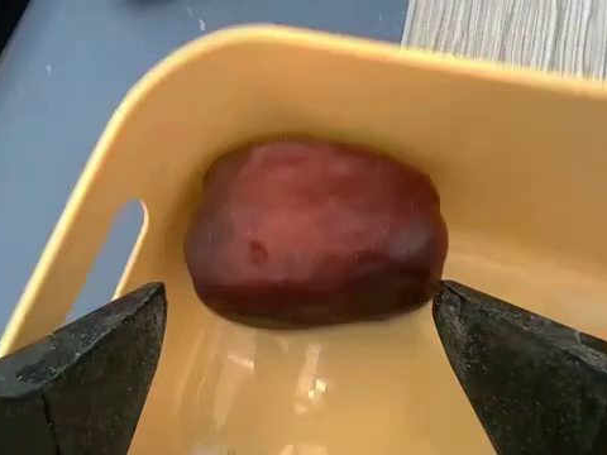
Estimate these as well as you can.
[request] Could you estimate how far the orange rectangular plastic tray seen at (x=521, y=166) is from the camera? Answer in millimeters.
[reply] 112mm
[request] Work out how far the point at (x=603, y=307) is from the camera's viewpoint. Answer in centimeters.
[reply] 14.0cm
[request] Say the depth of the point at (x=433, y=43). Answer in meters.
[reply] 0.184m
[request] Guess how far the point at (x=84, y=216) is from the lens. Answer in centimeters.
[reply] 9.6cm
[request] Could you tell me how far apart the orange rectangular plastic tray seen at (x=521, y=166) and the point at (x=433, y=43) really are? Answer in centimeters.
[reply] 9.6cm
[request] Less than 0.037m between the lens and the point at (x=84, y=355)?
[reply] Nope
